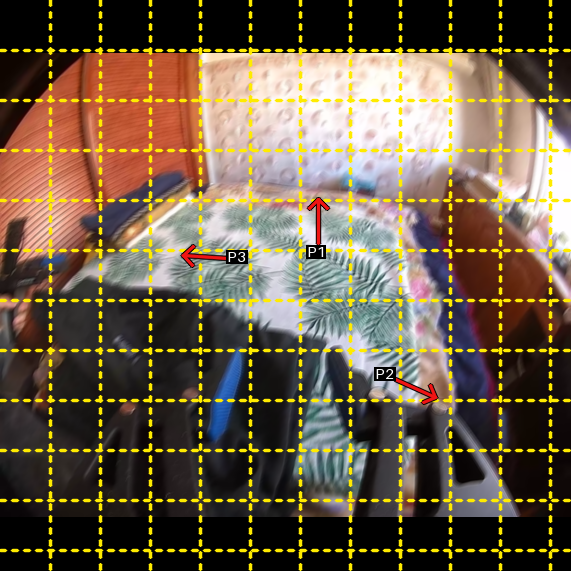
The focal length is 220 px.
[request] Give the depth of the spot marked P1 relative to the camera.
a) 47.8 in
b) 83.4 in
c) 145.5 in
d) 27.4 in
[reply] a) 47.8 in
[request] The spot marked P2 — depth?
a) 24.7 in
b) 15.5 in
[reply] b) 15.5 in
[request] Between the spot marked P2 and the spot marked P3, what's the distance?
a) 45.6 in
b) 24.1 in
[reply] b) 24.1 in
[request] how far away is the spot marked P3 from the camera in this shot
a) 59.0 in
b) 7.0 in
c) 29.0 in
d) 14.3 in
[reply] d) 14.3 in
